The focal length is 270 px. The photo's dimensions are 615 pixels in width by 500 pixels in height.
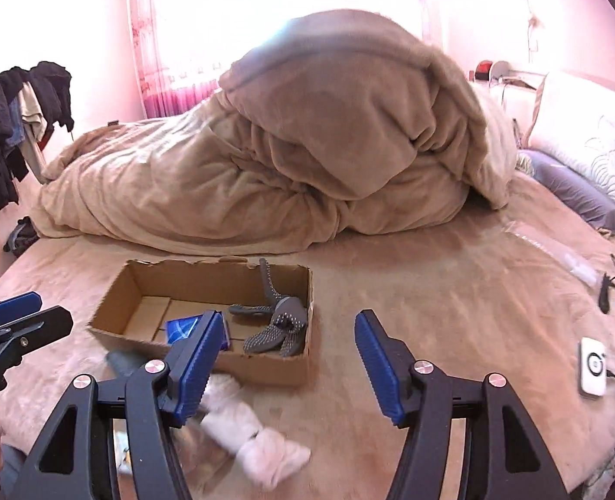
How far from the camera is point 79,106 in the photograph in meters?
1.39

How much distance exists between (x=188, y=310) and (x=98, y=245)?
370 mm

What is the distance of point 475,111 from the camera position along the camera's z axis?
300 millimetres

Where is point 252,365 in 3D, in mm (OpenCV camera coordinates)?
(-48, 104, 220)

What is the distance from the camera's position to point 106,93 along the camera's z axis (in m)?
1.69

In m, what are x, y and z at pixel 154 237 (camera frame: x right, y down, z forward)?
(-0.286, -0.022, 0.444)

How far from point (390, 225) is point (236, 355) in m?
0.36

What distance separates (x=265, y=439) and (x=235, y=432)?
0.03 metres

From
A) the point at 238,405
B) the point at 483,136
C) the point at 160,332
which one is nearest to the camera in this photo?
the point at 238,405

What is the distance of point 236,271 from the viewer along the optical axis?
0.31m

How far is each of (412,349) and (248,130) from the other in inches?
16.23

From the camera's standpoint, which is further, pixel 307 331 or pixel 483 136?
pixel 483 136

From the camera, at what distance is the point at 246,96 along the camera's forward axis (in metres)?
0.31

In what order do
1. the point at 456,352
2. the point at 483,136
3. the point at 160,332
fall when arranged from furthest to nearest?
the point at 483,136 → the point at 160,332 → the point at 456,352

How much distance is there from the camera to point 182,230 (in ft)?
1.41

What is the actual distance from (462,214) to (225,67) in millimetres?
2599

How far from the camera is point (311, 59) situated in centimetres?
24.0

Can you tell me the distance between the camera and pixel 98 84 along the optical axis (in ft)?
5.05

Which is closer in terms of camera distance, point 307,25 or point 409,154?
point 307,25

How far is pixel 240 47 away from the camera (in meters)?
1.99

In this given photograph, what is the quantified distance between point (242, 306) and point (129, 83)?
120.15 inches

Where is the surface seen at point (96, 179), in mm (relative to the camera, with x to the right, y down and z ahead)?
(-479, -160, 456)

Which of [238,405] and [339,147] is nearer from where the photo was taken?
[238,405]
